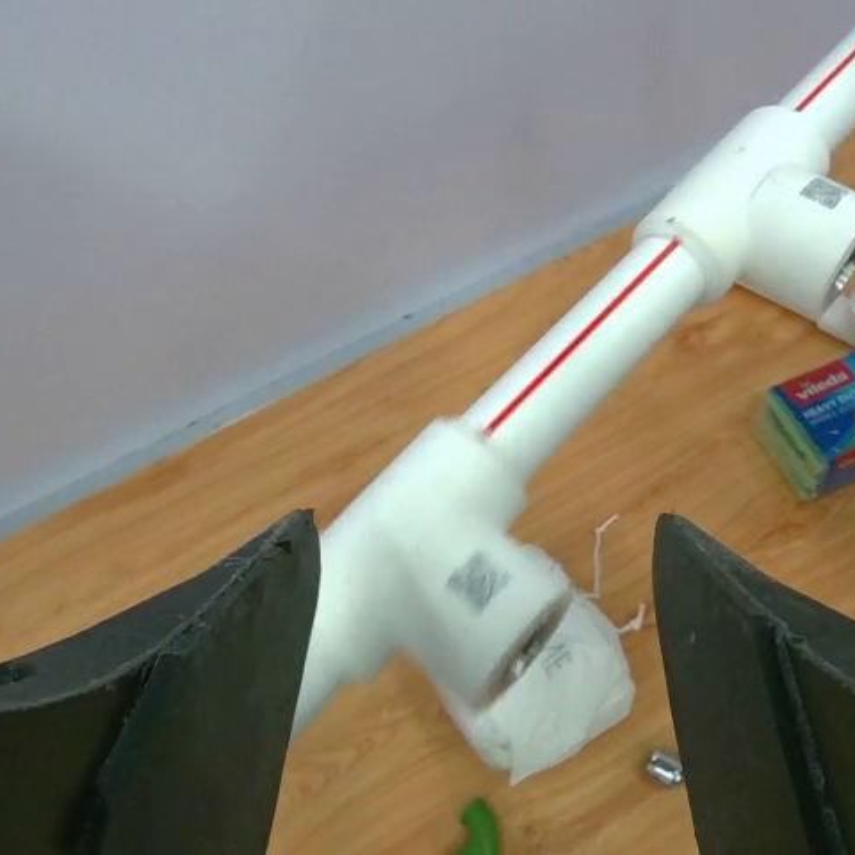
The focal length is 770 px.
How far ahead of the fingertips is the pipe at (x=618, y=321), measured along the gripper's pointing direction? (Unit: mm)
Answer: 75
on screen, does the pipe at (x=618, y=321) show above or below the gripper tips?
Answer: above
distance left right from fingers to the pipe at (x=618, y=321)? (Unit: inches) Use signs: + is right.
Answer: 1.4
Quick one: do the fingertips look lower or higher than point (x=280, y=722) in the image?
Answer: higher
